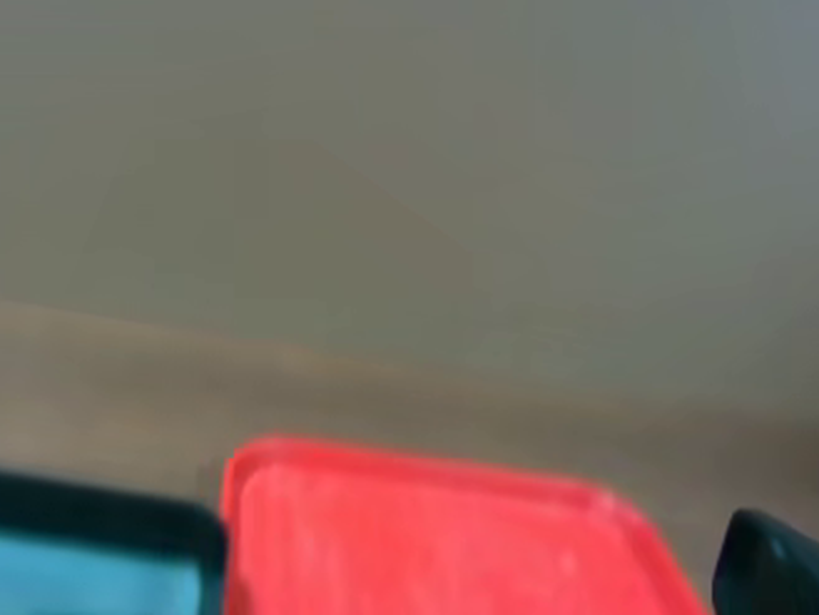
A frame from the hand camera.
Input: How do I reposition the tool tip sideways and up or down so it's aimed at the tray near (454,588)?
Output: 3 inches to the right; 12 inches down.
Input: Would the hand remain short of the tray near (454,588) following a 20 inches forward move along its axis? (Y/N)
Output: N.
